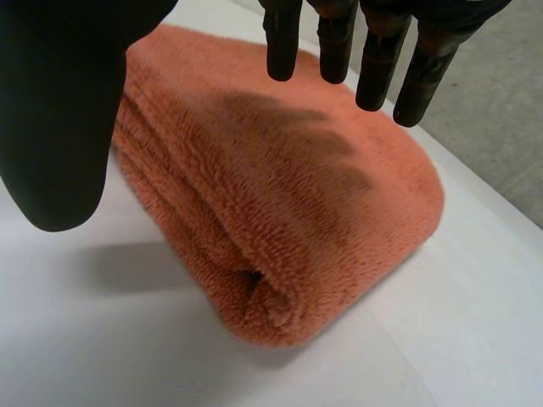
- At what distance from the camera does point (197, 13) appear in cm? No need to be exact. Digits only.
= 50
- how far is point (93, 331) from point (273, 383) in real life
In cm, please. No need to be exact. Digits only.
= 7
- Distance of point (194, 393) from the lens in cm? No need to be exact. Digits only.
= 11
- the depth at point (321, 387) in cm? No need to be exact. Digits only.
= 14
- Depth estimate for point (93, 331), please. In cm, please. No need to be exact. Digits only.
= 12
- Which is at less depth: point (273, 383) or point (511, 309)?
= point (273, 383)
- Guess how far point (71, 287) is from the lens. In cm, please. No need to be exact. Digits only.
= 13
